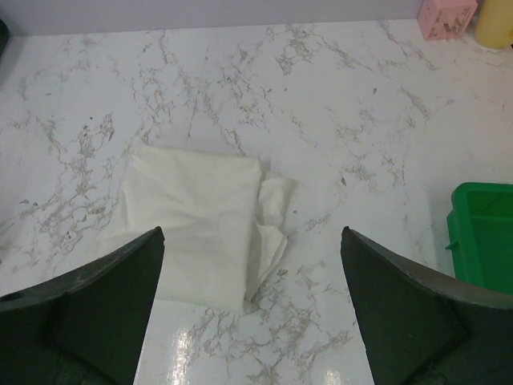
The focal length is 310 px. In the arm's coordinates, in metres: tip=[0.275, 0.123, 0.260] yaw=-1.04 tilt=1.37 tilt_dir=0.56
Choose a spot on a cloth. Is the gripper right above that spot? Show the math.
Cloth: pixel (218, 210)
Going straight down, the gripper lands at: (281, 312)
Error right in the picture: about -0.076 m
Error up in the picture: about 0.126 m
Picture right, in the arm's axes = (cos(yaw), sin(yaw)) = (cos(-1.04), sin(-1.04)) = (0.506, -0.862)
Picture up, in the arm's axes = (-sin(yaw), cos(yaw)) = (0.862, 0.506)
Move = error right * picture right + error up * picture up = -0.076 * (0.506, -0.862) + 0.126 * (0.862, 0.506) = (0.070, 0.129) m
Target = tip + move = (0.275, 0.123) + (0.070, 0.129) = (0.345, 0.252) m
Distance to move = sqrt(0.070^2 + 0.129^2) = 0.147 m
Lined up (within 0.02 m)? 0.147 >= 0.02, so no
